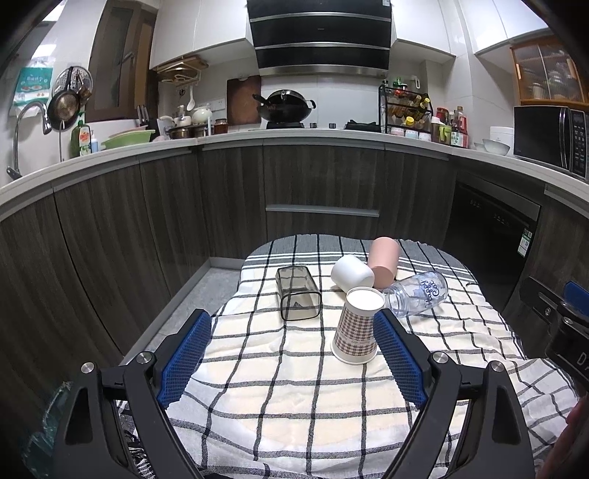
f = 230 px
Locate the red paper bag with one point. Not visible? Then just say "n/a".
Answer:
n/a
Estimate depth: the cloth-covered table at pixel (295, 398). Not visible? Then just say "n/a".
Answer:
23.6 centimetres
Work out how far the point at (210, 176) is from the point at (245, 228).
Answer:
35.5 centimetres
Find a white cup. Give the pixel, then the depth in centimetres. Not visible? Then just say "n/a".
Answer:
(352, 273), 40.0 centimetres
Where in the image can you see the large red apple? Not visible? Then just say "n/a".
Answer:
n/a
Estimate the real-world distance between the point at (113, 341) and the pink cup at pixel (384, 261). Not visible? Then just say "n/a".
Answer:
92.2 centimetres
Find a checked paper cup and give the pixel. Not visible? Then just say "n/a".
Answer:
(356, 330)
